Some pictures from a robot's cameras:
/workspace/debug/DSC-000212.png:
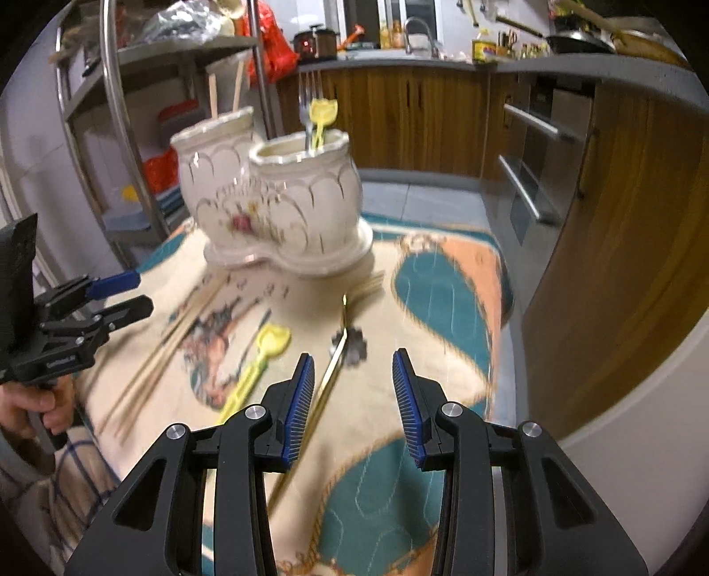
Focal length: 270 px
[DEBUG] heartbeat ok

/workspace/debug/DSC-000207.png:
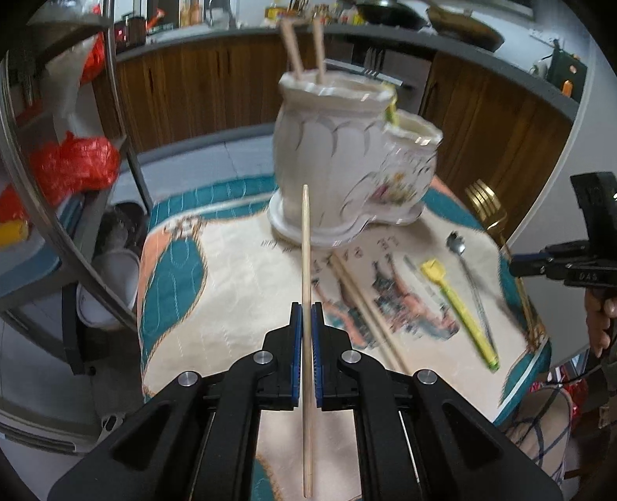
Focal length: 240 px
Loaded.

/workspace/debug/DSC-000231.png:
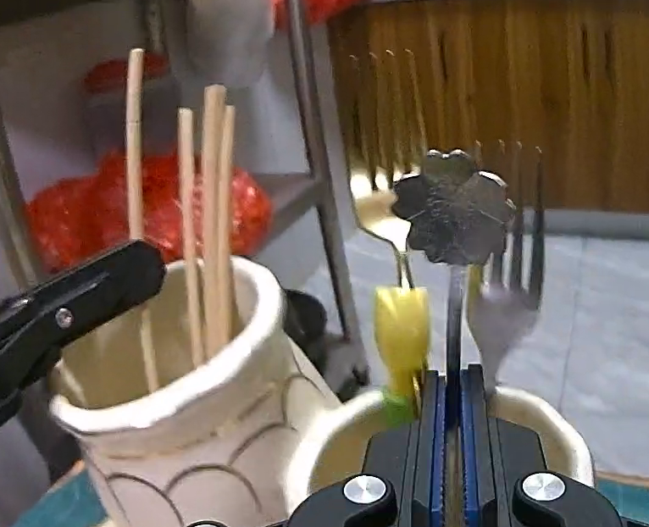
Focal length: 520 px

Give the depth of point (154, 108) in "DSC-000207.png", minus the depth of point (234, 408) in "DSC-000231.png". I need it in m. 0.89m
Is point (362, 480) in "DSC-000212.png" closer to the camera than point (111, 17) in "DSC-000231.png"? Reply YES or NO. YES
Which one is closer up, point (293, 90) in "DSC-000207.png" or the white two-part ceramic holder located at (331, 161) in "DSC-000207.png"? Point (293, 90) in "DSC-000207.png"
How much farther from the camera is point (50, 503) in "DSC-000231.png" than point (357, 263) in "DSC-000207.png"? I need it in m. 0.06m
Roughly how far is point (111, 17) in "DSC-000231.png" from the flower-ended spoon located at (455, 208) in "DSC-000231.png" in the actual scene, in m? ~0.97m
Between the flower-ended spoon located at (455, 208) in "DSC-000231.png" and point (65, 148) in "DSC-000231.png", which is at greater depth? Point (65, 148) in "DSC-000231.png"
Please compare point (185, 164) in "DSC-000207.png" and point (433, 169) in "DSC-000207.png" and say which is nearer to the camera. Point (433, 169) in "DSC-000207.png"
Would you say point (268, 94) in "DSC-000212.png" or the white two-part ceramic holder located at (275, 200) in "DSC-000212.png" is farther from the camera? Point (268, 94) in "DSC-000212.png"
